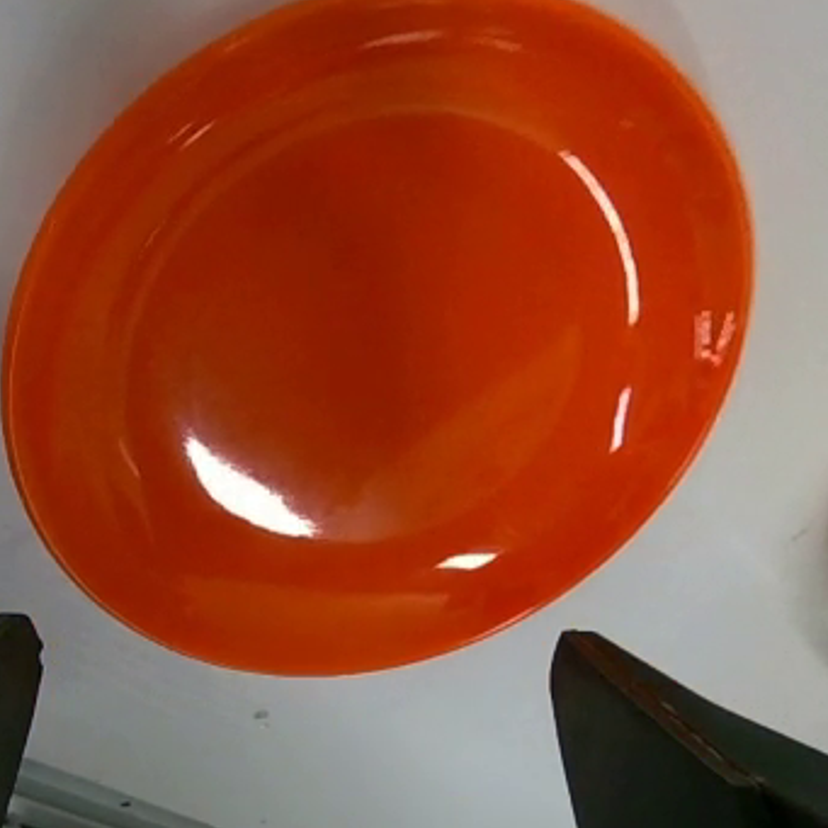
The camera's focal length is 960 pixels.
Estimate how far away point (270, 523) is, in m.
0.211
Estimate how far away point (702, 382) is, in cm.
20.8
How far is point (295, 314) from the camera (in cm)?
18.2
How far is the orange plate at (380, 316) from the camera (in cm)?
17.8
